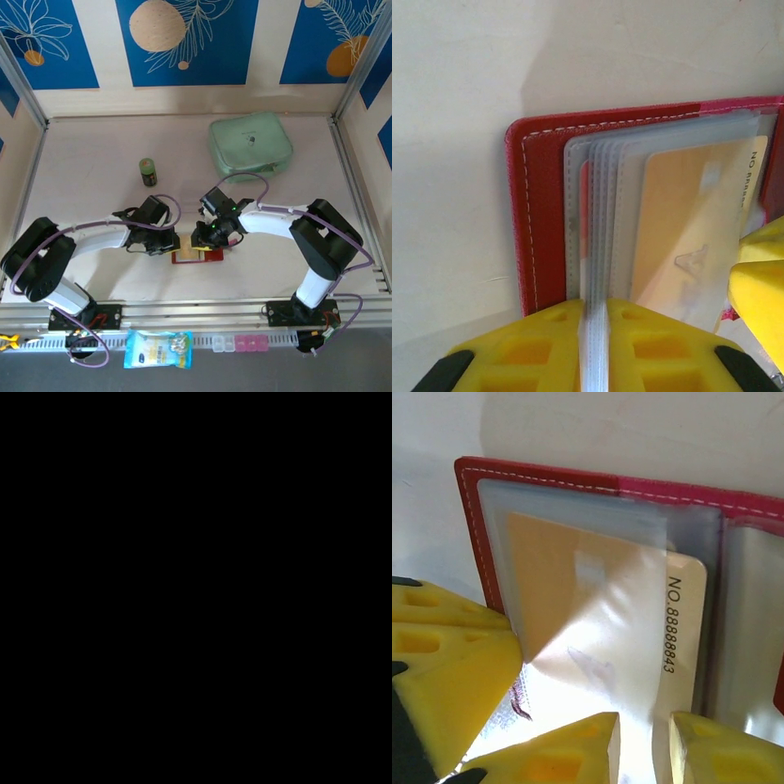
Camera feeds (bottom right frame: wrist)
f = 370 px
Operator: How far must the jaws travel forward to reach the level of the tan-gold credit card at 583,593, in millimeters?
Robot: 13 millimeters
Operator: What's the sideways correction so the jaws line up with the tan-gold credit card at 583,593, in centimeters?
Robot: 1.6 centimeters left
